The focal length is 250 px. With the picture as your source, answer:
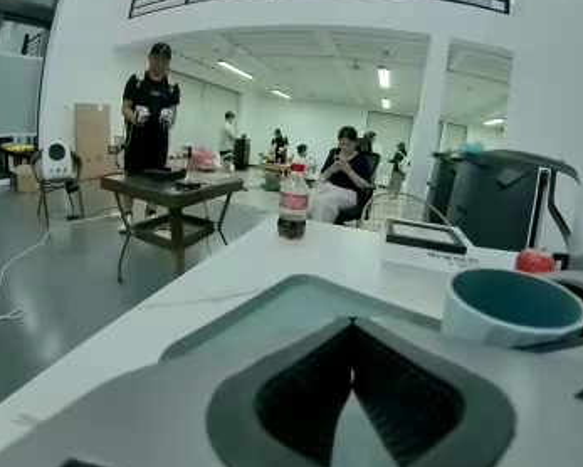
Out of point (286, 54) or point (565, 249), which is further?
point (286, 54)

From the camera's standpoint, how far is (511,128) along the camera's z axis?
5.716 feet

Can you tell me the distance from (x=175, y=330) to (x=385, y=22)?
3146 mm

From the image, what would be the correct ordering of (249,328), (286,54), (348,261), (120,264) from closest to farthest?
1. (249,328)
2. (348,261)
3. (120,264)
4. (286,54)

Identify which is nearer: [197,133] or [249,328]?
[249,328]

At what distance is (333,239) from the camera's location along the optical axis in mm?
564

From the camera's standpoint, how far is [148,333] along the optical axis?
27.5 centimetres

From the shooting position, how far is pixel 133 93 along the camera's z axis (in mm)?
1572

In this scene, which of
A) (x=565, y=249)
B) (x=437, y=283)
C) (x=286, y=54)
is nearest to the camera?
(x=437, y=283)

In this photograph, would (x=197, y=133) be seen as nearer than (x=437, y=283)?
No

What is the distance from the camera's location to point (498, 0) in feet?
4.996

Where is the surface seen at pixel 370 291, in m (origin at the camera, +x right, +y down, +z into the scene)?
(0.117, 0.091, 0.376)

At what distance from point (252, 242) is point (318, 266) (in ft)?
0.484

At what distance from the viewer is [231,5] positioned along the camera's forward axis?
2.631m

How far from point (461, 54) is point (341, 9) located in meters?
1.552

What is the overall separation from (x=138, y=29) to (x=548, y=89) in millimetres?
5657

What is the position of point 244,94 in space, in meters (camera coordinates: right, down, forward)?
(-1.191, -3.131, 5.398)

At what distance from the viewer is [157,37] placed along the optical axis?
3211 mm

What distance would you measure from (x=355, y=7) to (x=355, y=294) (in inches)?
125.40

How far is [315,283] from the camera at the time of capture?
380 mm

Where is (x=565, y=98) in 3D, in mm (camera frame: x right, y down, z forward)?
(1832, -876, 943)

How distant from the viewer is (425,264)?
0.360 meters

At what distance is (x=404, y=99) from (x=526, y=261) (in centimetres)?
489.6
